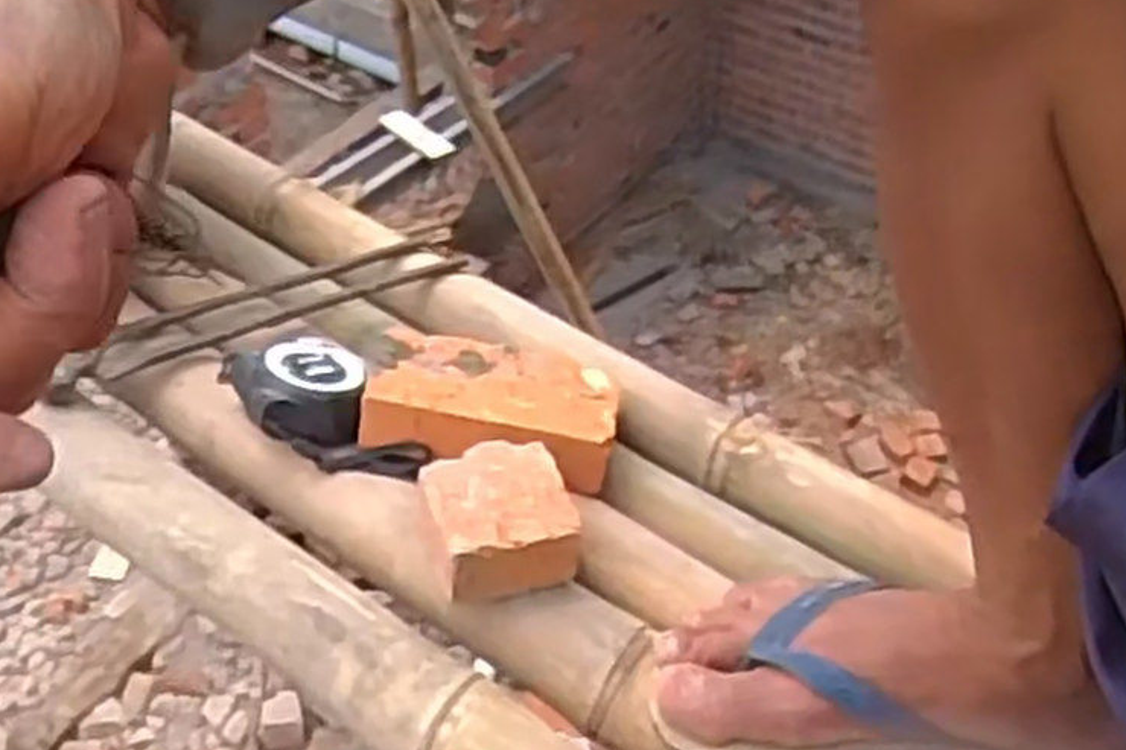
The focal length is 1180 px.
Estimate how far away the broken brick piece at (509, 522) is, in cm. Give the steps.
Endpoints: (478, 443), (528, 593)
Actual span ≈ 9.1 cm
Span in the image = √((528 − 478)² + (593 − 443)²) = 158 px
Distance from the camera = focal length × actual span / span in the image = 1180 × 9.1 / 158 = 68.0 cm
